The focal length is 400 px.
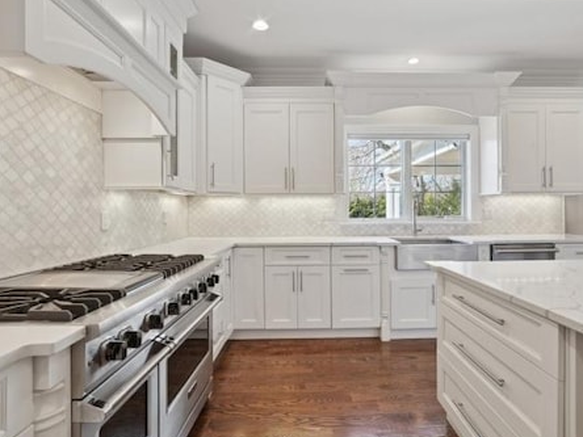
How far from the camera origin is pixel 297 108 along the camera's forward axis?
156 inches

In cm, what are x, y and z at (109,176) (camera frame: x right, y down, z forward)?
(-113, -26, 256)

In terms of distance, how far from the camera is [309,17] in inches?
123

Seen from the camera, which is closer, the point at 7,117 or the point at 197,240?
the point at 7,117

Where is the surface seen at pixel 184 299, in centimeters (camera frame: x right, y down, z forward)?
(-49, 37, 188)

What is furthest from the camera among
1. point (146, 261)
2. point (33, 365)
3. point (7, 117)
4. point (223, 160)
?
point (223, 160)

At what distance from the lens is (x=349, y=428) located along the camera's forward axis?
2198mm

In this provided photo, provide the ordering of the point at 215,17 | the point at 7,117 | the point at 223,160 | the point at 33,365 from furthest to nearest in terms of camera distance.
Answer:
the point at 223,160
the point at 215,17
the point at 7,117
the point at 33,365

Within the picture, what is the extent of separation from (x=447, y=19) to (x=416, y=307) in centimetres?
247

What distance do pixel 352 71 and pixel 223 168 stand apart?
1659 mm

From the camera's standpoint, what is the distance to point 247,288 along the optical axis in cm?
367

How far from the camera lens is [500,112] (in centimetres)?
393

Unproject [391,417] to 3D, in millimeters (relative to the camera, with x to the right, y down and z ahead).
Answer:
(581, 1146, 2295)

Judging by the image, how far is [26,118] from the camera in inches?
74.7

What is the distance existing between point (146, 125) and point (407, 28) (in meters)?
2.24

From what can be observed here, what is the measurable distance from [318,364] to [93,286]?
201 centimetres

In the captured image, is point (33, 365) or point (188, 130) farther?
point (188, 130)

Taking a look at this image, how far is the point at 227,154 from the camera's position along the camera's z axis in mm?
3868

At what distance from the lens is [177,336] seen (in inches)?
70.2

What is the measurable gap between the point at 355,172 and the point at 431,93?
1.14 m

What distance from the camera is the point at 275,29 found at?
3.34 m

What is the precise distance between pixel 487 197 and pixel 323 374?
9.09 feet

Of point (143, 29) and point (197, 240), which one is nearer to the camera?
point (143, 29)
